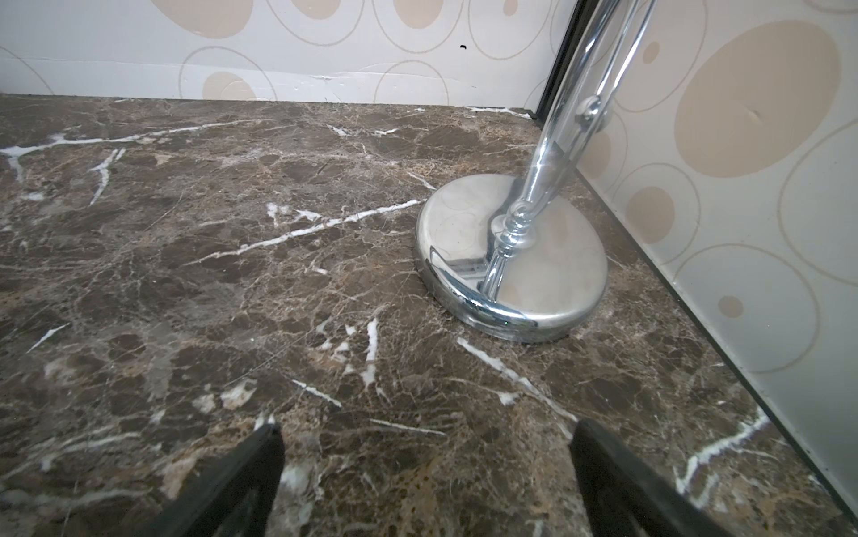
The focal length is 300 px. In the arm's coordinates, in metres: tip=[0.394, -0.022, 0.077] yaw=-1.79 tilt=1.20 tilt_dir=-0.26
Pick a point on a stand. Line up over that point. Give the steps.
Stand: at (547, 279)
Spot straight below the gripper: (413, 478)
Gap right in the picture ≈ 0.085 m
Gap up in the picture ≈ 0.104 m
Picture right, in the arm's axes = (cos(yaw), sin(yaw)) = (cos(-1.79), sin(-1.79)) = (-0.217, -0.976)
Picture up, in the arm's axes = (-sin(yaw), cos(yaw)) = (0.976, -0.217)
Move = gap right × picture right + gap up × picture up = 0.085 × (-0.217, -0.976) + 0.104 × (0.976, -0.217) = (0.083, -0.106) m
Goal = tip + move = (0.394, -0.022) + (0.083, -0.106) = (0.477, -0.128) m
Distance to move = √(0.083² + (-0.106)²) = 0.135 m
Lined up to begin with (within 0.02 m)? 0.135 ≥ 0.02, so no
